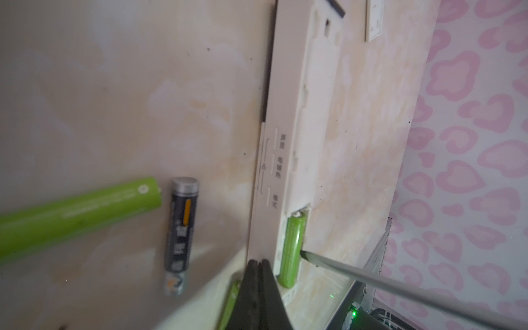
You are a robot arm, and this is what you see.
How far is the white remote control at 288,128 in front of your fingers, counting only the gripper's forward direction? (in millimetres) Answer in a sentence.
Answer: To be level with the white remote control at 288,128, the gripper must still advance 22mm.
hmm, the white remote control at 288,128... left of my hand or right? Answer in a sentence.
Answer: With respect to the fingers, the white remote control at 288,128 is located on the right.
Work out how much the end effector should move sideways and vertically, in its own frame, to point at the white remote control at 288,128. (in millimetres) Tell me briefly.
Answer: Shift 16mm to the right and 63mm up.
